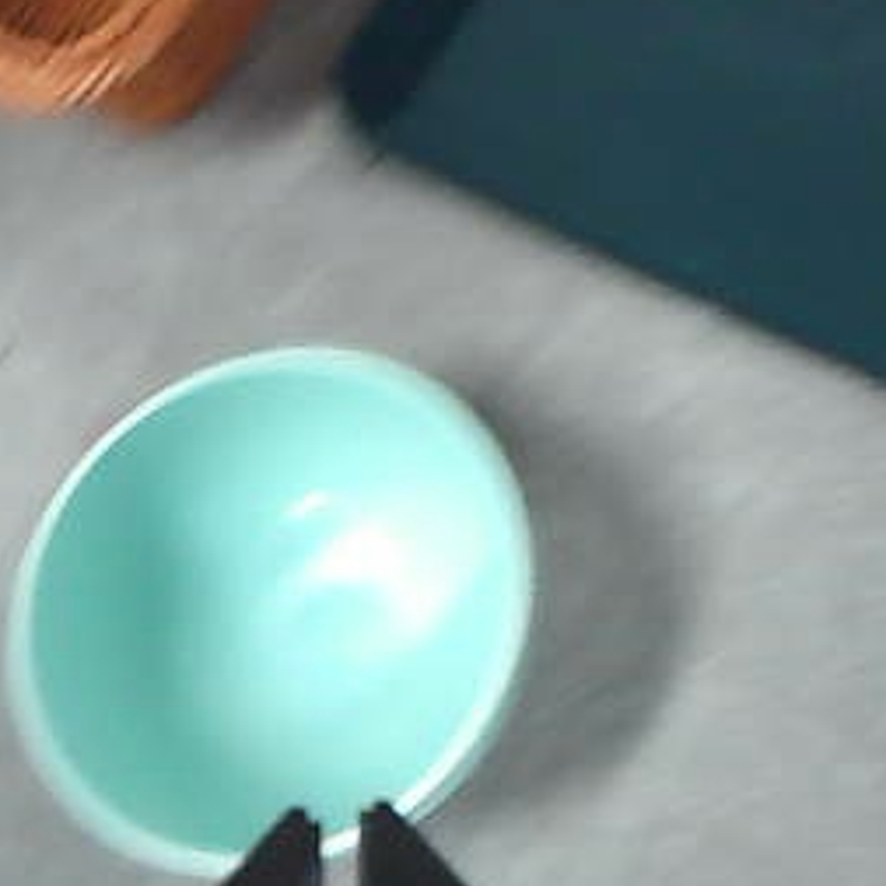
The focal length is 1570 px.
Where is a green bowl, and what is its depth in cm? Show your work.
Location: (271, 614)
Opposite edges: (7, 654), (531, 562)
Span in pixels = sqrt((531 - 7)**2 + (654 - 562)**2) = 532 px
Actual span ~ 12.7 cm
Depth = focal length * actual span / span in pixels = 1570 * 12.7 / 532 = 37.5 cm
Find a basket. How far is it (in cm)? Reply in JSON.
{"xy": [131, 26], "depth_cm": 41.7}
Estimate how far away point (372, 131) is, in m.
0.447
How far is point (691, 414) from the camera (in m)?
0.386
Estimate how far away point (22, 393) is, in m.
0.457
